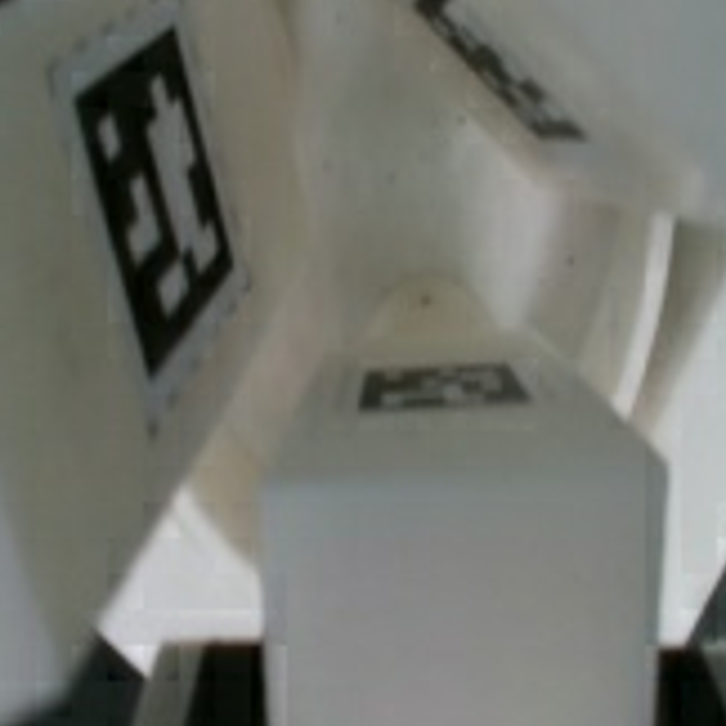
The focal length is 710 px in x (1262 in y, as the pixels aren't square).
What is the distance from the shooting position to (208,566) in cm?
13.9

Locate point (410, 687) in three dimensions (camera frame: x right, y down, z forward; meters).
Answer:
(0.005, 0.018, 0.069)

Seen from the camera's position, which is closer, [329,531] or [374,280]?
[329,531]

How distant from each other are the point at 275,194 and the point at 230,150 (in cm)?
1.4

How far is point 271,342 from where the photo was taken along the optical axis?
0.152 metres

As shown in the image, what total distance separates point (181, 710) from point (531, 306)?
8.6 cm

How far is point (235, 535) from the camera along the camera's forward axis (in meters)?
0.144

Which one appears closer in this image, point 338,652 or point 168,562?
point 338,652

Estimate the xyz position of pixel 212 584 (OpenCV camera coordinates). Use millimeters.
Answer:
(-29, 24, 140)

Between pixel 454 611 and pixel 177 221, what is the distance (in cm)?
4.9

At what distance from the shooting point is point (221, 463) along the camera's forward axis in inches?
6.06

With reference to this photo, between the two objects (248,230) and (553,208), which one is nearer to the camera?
(248,230)

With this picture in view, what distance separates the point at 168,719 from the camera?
8.7 centimetres

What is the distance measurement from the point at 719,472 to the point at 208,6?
0.098 meters

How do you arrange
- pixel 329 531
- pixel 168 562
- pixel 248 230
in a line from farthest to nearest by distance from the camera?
pixel 168 562, pixel 248 230, pixel 329 531

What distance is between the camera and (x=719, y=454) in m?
0.124

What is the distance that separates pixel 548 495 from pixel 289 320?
9.4cm

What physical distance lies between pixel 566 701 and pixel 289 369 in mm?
94

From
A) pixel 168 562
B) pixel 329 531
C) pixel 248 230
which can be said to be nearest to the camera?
pixel 329 531

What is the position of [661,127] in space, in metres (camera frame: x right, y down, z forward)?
(0.024, -0.011, 0.057)

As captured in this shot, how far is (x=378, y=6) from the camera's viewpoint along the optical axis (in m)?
0.135

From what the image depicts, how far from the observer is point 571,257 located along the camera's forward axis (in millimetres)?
142

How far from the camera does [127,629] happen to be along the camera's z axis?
0.469ft
